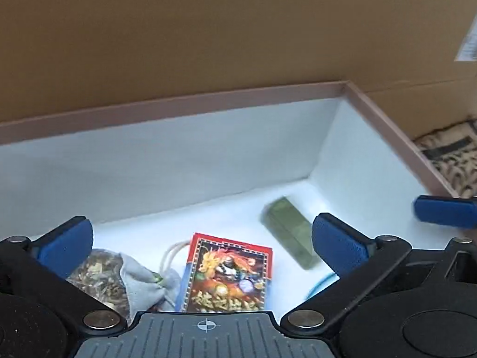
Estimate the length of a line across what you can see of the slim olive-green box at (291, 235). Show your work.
Physical span ≈ 3.0 cm
Edges: (281, 245), (308, 220)
Apparent span = √((308 − 281)² + (245 − 220)²) = 37 px
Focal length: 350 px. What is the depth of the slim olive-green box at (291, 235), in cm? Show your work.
Depth = focal length × physical span / apparent span = 350 × 3.0 / 37 = 28.4 cm
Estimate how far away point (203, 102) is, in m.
0.227
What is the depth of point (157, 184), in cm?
25.8
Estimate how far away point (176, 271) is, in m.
0.237
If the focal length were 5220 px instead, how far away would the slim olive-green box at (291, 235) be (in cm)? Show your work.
Depth = focal length × physical span / apparent span = 5220 × 3.0 / 37 = 423.2 cm
